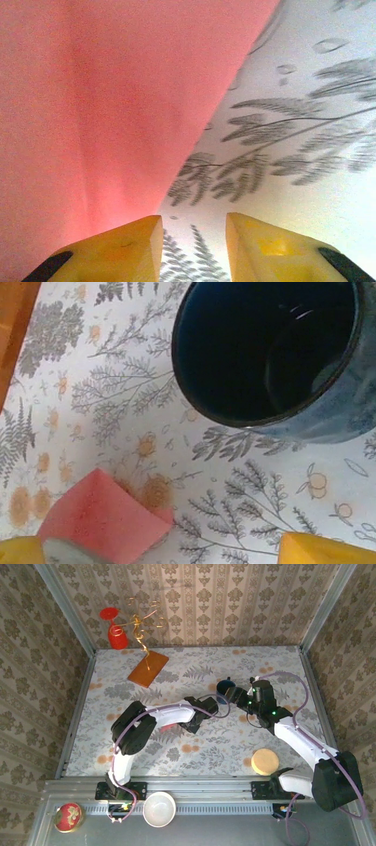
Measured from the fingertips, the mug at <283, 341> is 18.6 centimetres away.
